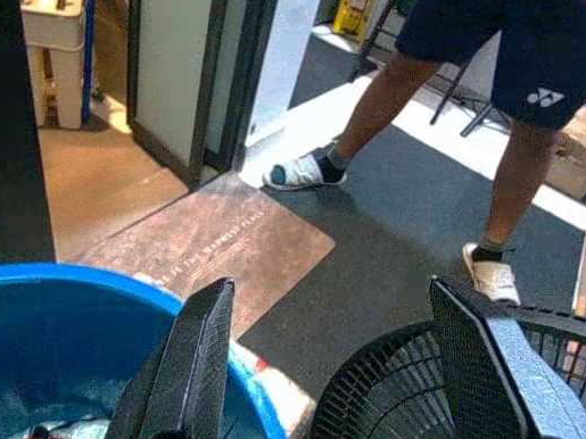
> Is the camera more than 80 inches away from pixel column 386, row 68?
No
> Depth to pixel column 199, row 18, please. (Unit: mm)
985 millimeters
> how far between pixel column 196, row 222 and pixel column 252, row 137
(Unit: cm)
30.7 centimeters
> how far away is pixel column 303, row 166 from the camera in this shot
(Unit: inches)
51.1 inches
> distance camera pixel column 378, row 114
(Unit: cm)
116.5 centimeters
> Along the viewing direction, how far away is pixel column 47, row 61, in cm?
118.7 centimeters
